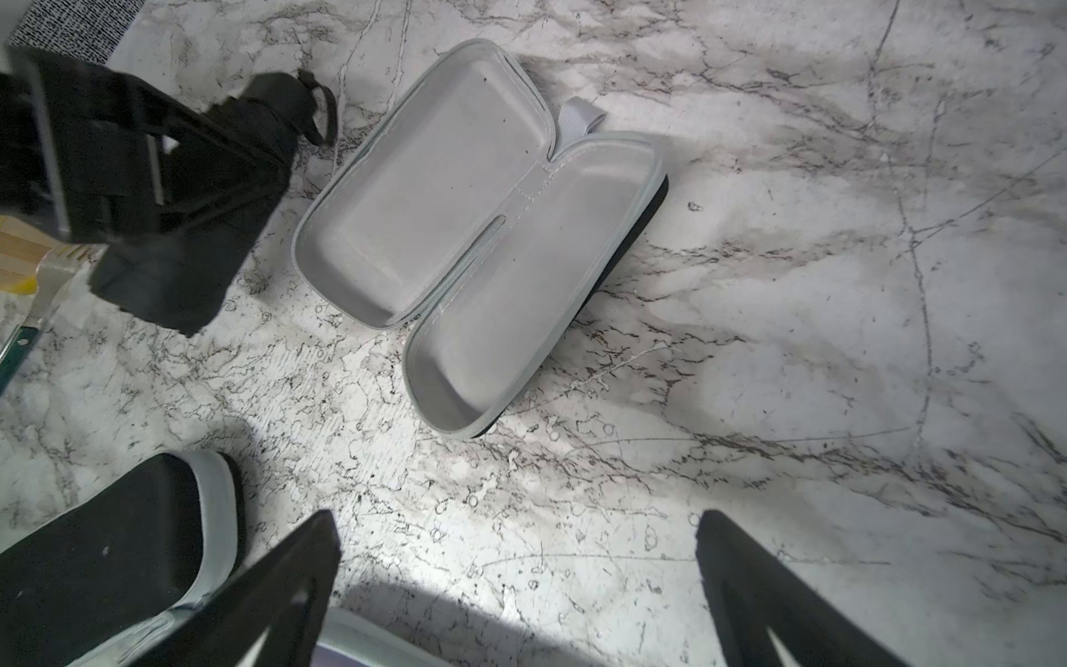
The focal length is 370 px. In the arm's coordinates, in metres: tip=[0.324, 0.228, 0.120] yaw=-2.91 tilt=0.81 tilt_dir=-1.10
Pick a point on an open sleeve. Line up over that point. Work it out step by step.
Open sleeve: pixel (463, 230)
Going straight down, the gripper lands at: (571, 495)
Offset right in the picture: about -0.064 m
Offset up in the picture: about 0.149 m
Picture right, in the arm's axes = (cos(yaw), sin(yaw)) = (cos(-2.91), sin(-2.91)) = (-0.973, -0.230)
Picture up, in the arm's axes = (-sin(yaw), cos(yaw)) = (0.230, -0.973)
Move = offset right * picture right + offset up * picture up = -0.064 * (-0.973, -0.230) + 0.149 * (0.230, -0.973) = (0.097, -0.130) m
New position = tip + move = (0.324, 0.228) + (0.097, -0.130) = (0.421, 0.098) m
Length of the move = sqrt(0.097^2 + (-0.130)^2) = 0.162 m
Lined up before moving (within 0.02 m)? 0.162 >= 0.02, so no
